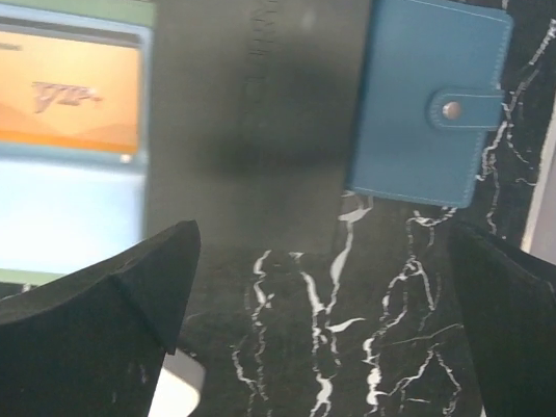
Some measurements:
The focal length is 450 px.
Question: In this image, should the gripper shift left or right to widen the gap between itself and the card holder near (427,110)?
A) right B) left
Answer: B) left

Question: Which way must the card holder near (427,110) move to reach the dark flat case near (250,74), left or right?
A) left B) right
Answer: A) left

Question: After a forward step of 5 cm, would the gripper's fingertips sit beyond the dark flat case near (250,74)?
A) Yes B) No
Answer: B) No

